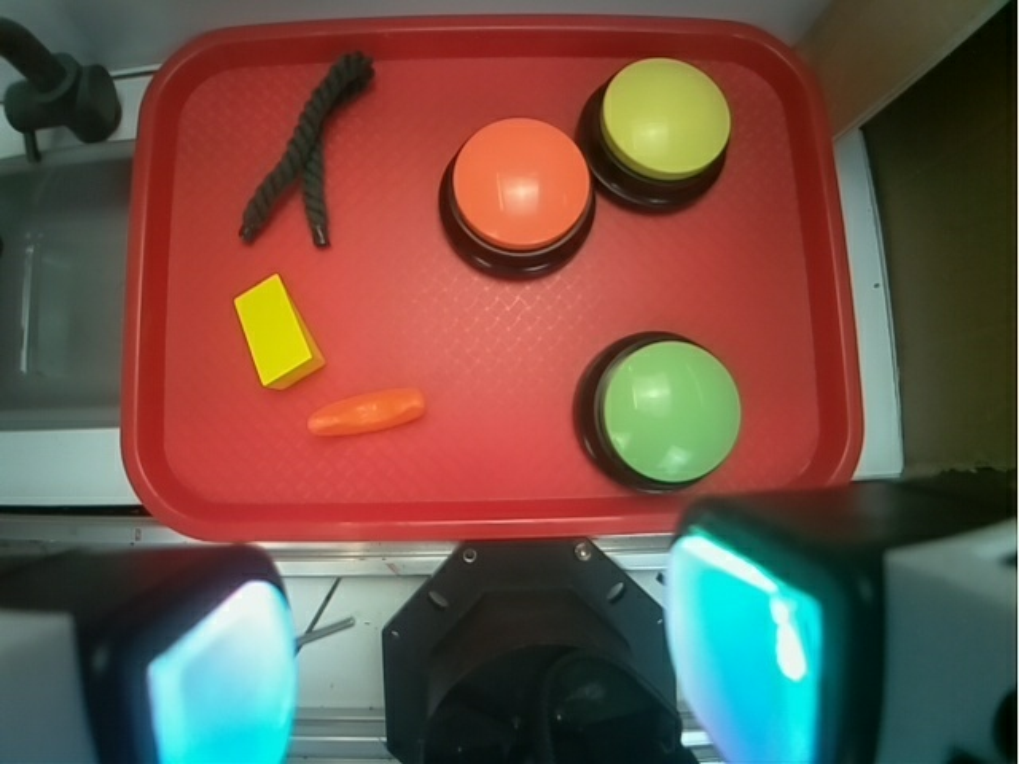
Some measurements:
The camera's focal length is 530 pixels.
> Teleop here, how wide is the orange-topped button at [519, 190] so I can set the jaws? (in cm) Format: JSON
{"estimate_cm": 7.2}
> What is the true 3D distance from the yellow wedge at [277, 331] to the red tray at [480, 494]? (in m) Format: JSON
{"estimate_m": 0.139}
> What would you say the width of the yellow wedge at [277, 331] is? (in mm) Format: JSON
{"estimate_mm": 33}
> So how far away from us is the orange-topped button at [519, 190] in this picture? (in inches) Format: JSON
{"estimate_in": 10.4}
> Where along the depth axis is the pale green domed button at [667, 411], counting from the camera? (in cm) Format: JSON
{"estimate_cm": 25.3}
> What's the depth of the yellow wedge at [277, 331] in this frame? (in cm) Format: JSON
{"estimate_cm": 27.8}
